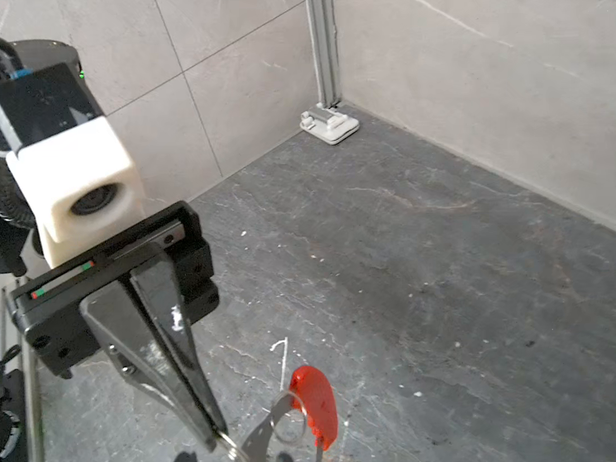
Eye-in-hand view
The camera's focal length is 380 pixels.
I want the depth gap: how far behind pixel (x=550, y=416) is pixel (x=27, y=12)? Reply in plain English.
Something like 0.105m.

Estimate depth: pixel (x=506, y=441). Reply in plain English.
It's 0.370m away.

Estimate the depth separation of pixel (x=388, y=370) relative to pixel (x=152, y=225). Reply in plain English.
0.236m farther.

how far away is pixel (x=449, y=74) from the camera in this shot
Reply in plain English.
Estimated at 0.614m.

Is pixel (x=553, y=144) in excess of 1.2m from the lens?
No.

